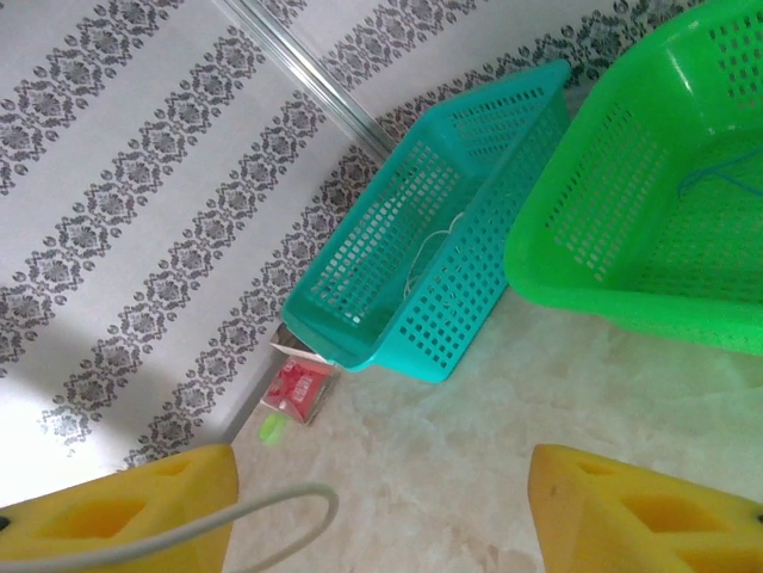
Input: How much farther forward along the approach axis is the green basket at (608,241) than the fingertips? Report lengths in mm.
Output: Around 279 millimetres
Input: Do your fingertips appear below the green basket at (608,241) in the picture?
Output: Yes
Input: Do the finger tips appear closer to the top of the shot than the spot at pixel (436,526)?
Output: Yes
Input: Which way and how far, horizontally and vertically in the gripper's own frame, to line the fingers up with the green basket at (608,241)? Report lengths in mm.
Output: 179 millimetres to the right, then 52 millimetres down
